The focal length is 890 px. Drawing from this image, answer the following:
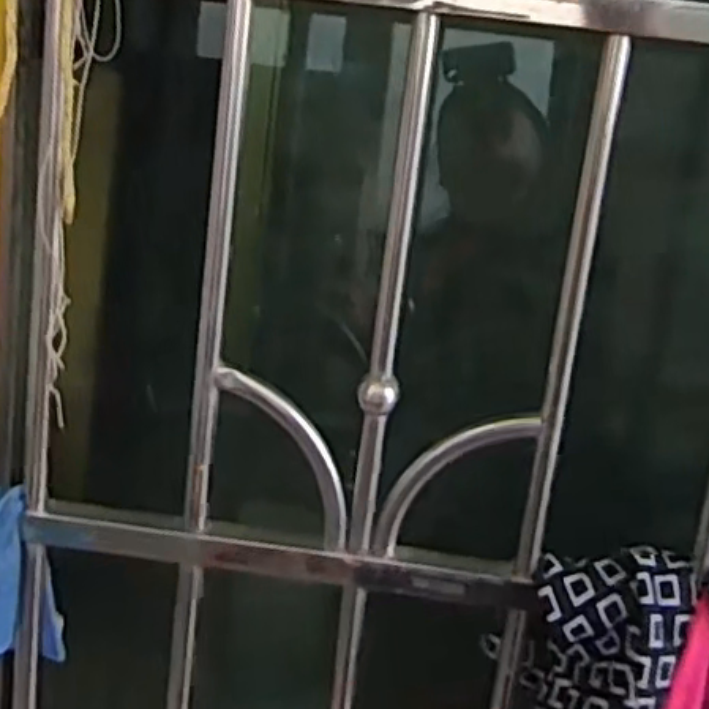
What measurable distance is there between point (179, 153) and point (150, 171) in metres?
0.029

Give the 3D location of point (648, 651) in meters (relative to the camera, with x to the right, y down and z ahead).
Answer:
(0.183, 0.178, 0.572)

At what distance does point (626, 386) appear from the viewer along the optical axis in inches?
30.40

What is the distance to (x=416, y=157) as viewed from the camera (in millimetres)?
527

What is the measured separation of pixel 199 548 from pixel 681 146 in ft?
1.577

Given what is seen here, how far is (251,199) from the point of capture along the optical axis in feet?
2.199

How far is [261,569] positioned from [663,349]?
37.6cm

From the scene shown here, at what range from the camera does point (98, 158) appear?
0.729 meters

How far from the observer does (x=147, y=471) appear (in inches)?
31.70

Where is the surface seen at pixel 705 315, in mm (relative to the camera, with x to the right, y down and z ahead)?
(292, -37, 728)

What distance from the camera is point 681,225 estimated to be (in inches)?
28.36

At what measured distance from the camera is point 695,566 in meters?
0.592

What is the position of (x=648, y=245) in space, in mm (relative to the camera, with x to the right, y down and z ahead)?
(251, -97, 739)

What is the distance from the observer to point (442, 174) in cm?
133.5

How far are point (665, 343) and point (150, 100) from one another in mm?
478

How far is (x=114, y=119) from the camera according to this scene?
71.5 centimetres
